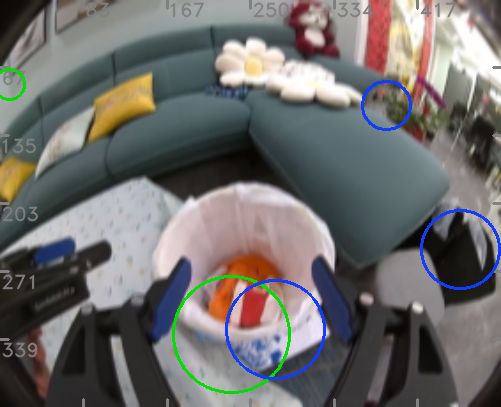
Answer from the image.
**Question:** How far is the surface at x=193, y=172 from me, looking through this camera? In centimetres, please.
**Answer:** 112.9 centimetres

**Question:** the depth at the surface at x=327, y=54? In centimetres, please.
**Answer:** 114.9 centimetres

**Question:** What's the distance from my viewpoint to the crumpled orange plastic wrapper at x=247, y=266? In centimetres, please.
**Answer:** 43.1 centimetres

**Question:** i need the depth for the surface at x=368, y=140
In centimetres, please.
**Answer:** 57.3 centimetres

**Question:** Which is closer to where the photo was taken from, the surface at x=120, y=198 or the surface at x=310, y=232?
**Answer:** the surface at x=310, y=232

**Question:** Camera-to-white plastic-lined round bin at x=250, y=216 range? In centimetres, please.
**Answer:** 37.7 centimetres

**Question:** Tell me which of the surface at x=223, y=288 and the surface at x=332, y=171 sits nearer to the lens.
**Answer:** the surface at x=223, y=288

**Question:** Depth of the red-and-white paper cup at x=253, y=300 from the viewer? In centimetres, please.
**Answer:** 32.8 centimetres

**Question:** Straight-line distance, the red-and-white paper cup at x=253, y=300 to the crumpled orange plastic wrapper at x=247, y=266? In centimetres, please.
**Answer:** 11.1 centimetres

